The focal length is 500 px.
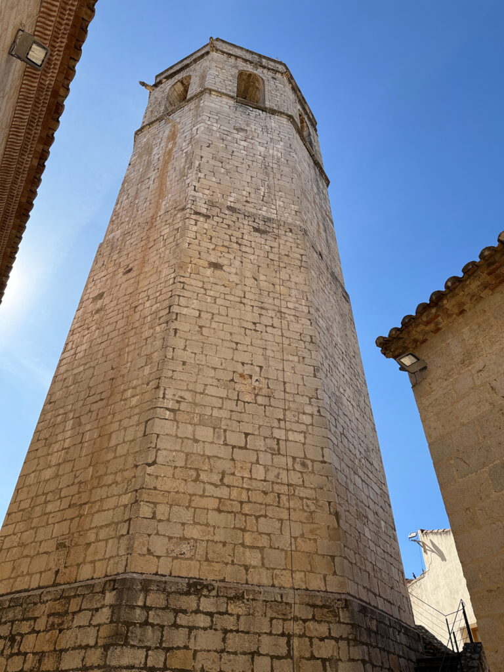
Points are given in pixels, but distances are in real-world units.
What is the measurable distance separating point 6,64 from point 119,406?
3798mm

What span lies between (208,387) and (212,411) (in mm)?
334

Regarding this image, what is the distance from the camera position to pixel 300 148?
11.8 metres

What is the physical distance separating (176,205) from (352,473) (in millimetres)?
5225

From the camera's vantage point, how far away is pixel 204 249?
7754 millimetres

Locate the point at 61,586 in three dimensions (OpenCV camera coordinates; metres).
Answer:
(-1.92, 2.52, 5.00)

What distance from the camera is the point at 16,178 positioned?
4828 mm

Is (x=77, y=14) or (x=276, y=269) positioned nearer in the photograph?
(x=77, y=14)

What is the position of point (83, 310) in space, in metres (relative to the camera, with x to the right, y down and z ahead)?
(-2.83, -0.42, 8.34)

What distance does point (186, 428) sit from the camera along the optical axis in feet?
18.8

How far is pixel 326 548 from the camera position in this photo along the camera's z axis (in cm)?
539

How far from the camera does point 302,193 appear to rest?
33.2 ft

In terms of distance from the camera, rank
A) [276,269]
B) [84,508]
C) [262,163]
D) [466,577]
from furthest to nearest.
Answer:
[262,163] → [276,269] → [84,508] → [466,577]

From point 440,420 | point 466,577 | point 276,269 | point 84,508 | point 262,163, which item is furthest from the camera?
point 262,163

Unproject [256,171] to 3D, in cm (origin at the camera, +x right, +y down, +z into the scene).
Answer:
(10, -321, 971)

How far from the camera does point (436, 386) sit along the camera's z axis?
4617 mm

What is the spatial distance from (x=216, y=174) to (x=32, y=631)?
739 centimetres

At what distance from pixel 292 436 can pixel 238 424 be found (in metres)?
0.70

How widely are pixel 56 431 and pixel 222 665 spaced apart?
3.67 m

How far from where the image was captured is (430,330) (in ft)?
15.9

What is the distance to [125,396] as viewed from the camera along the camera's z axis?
20.6 ft

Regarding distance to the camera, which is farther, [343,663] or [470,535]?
[343,663]

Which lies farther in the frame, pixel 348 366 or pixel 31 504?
pixel 348 366
